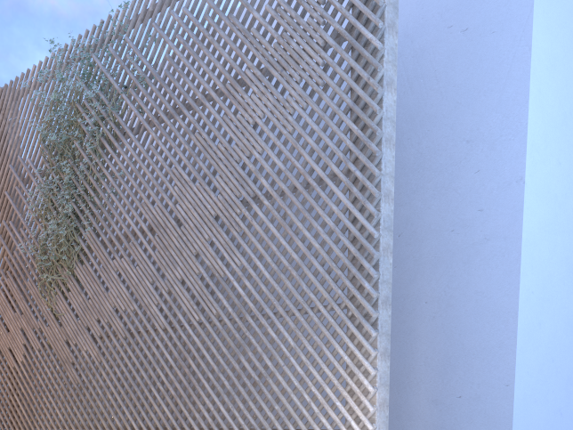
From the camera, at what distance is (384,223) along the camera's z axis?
187 inches

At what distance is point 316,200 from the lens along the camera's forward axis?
16.6 ft

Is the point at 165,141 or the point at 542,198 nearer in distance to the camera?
the point at 542,198

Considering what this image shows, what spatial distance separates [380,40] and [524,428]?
2.48 meters

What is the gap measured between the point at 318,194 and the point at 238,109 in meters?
1.02

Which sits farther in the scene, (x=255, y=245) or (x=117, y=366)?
(x=117, y=366)

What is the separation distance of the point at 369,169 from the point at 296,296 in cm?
86

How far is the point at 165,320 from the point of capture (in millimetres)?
5868

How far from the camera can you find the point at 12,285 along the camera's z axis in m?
7.64

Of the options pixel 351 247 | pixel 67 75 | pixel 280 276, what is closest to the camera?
pixel 351 247

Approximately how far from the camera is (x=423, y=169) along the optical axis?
5.78 metres

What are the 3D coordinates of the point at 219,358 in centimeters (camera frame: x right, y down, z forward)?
(-49, 96, 536)

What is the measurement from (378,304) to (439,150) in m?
1.52

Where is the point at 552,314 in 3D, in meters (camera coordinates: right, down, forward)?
(1.81, 0.63, 5.16)

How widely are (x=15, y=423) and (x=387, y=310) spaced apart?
15.0ft

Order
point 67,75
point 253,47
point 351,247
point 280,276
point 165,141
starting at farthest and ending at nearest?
point 67,75
point 165,141
point 253,47
point 280,276
point 351,247

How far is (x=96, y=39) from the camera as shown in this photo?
699cm

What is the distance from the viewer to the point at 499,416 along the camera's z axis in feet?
15.8

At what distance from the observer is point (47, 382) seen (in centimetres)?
698

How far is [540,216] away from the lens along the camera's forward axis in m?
5.19

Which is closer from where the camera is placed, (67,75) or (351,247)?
(351,247)

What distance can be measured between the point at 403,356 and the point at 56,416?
3418 millimetres

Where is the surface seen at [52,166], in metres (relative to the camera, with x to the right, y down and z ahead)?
(-2.09, -0.39, 7.31)
